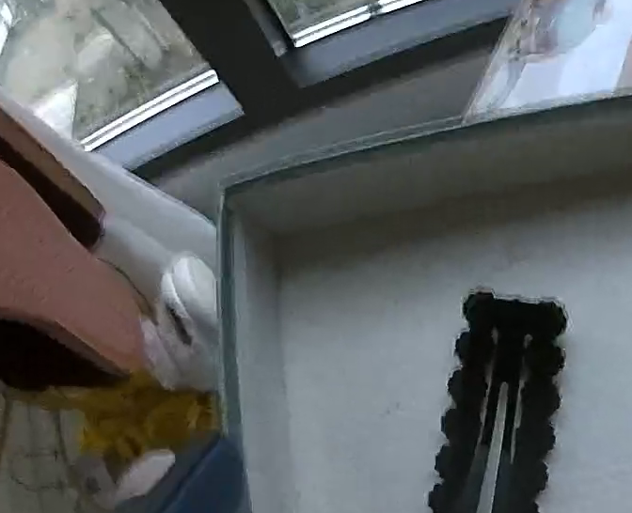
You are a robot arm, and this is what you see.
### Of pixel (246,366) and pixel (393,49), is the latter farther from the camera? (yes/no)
yes

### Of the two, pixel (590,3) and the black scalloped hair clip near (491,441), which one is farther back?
pixel (590,3)

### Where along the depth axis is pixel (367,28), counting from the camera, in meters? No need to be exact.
0.71 m

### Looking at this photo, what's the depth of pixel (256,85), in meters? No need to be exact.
0.69 m

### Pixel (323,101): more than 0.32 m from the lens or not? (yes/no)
yes

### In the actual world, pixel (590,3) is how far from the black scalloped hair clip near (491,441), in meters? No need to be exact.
0.16 m

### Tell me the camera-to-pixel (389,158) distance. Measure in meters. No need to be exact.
0.15 m

